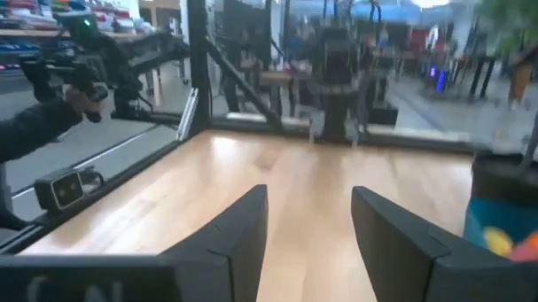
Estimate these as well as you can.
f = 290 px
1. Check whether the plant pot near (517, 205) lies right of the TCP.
Yes
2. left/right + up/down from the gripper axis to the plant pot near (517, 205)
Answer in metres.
Right by 0.283 metres and down by 0.124 metres
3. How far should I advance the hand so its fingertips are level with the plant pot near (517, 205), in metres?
0.217 metres
